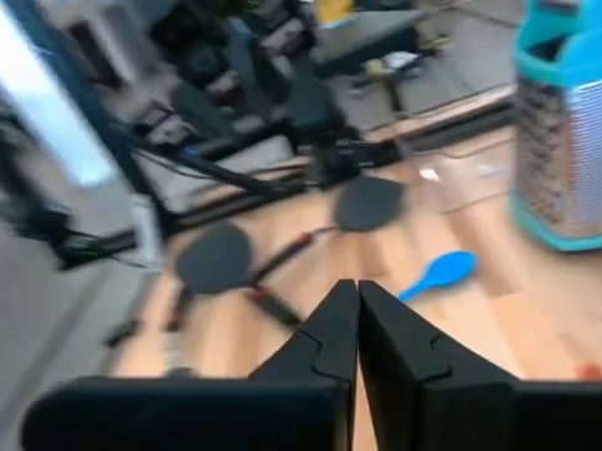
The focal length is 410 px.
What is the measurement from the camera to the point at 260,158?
106.9 cm

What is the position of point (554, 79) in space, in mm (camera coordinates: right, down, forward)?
(224, -129, 347)

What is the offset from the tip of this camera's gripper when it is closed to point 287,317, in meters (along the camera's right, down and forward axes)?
(-0.031, 0.093, 0.390)

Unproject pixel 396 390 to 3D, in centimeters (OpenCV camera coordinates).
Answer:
(1.6, 2.7, 6.5)

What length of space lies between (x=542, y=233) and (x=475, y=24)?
4.73m

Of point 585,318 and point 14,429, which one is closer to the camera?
point 585,318

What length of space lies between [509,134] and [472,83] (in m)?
2.71

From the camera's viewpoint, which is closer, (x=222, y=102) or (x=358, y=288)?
(x=358, y=288)

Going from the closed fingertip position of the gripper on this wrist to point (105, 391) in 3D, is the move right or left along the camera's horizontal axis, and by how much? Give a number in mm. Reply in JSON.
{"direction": "left", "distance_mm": 33}

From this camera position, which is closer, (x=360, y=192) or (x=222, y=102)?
(x=222, y=102)

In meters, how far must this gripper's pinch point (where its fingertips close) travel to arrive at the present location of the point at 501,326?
0.35

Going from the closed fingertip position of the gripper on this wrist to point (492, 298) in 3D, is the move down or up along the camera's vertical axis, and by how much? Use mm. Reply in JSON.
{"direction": "down", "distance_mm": 60}

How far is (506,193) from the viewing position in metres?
0.56

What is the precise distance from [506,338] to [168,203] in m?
0.65

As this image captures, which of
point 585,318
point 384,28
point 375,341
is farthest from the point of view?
point 384,28

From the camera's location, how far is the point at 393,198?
0.62 m

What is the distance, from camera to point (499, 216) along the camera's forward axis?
52.7 centimetres

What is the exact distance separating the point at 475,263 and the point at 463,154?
27.0cm

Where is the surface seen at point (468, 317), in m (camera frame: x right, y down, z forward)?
(0.177, 0.097, 0.420)

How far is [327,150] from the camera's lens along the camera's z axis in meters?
0.74

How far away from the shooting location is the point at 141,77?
16.558 ft

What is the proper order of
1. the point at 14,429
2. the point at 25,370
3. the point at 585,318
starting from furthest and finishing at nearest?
the point at 25,370, the point at 14,429, the point at 585,318

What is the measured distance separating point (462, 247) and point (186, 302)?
15.75 inches

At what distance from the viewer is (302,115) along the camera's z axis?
0.69m

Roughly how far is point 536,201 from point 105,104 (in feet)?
2.23

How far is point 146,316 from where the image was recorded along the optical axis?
2.110 ft

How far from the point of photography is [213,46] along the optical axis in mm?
361
